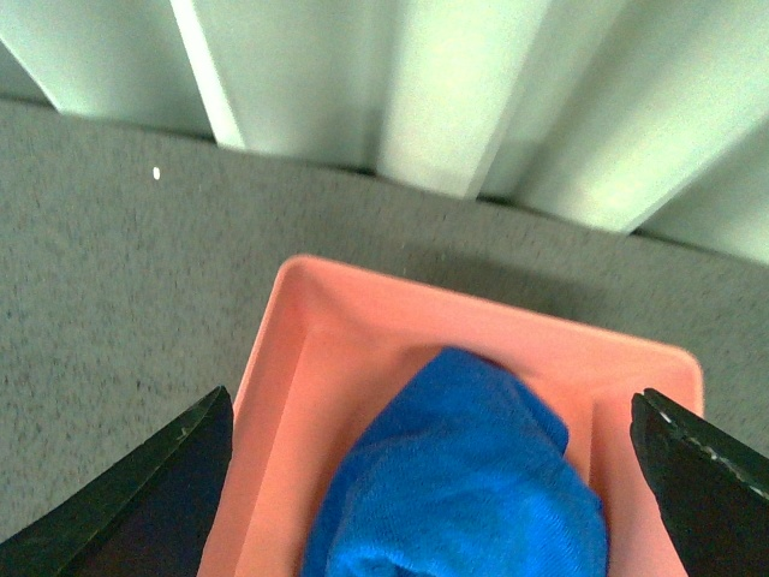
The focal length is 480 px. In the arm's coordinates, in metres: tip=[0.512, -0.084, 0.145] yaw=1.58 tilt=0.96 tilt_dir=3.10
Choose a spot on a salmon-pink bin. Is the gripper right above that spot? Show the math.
Salmon-pink bin: pixel (302, 349)
Where the gripper would land: (371, 470)
Gap right in the image ≈ -0.049 m
Gap up in the image ≈ 0.086 m
Image right, in the arm's axes = (cos(yaw), sin(yaw)) = (cos(1.58), sin(1.58)) = (-0.009, 1.000)
Image up, in the arm's axes = (-sin(yaw), cos(yaw)) = (-1.000, -0.009)
Move = gap right * image right + gap up * image up = -0.049 * (-0.009, 1.000) + 0.086 * (-1.000, -0.009) = (-0.086, -0.050) m
New position = tip + move = (0.512, -0.084) + (-0.086, -0.050) = (0.426, -0.134) m
Distance to move = sqrt((-0.086)^2 + (-0.050)^2) = 0.099 m
Lined up (within 0.02 m)? 0.099 >= 0.02, so no
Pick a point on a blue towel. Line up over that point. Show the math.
Blue towel: pixel (463, 482)
Where the gripper would land: (371, 470)
Gap right in the image ≈ 0.048 m
Gap up in the image ≈ -0.006 m
Image right, in the arm's axes = (cos(yaw), sin(yaw)) = (cos(1.58), sin(1.58)) = (-0.009, 1.000)
Image up, in the arm's axes = (-sin(yaw), cos(yaw)) = (-1.000, -0.009)
Move = gap right * image right + gap up * image up = 0.048 * (-0.009, 1.000) + (-0.006) * (-1.000, -0.009) = (0.006, 0.048) m
New position = tip + move = (0.512, -0.084) + (0.006, 0.048) = (0.518, -0.036) m
Distance to move = sqrt(0.006^2 + 0.048^2) = 0.048 m
Already lined up (within 0.02 m)? 0.048 >= 0.02, so no
